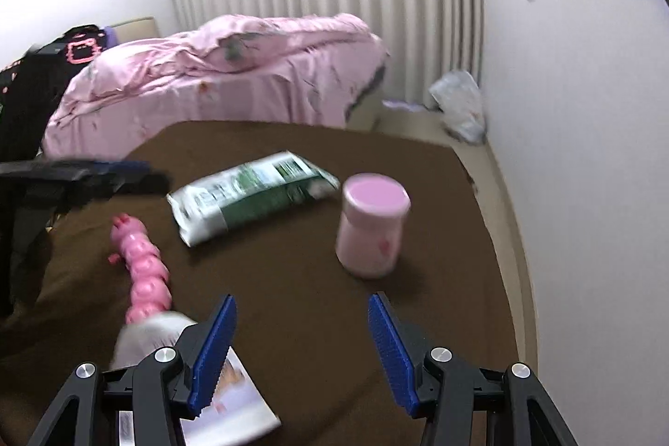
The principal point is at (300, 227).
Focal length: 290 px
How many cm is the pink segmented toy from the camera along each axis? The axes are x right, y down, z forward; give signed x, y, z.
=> (-13.1, 3.4, 20.7)
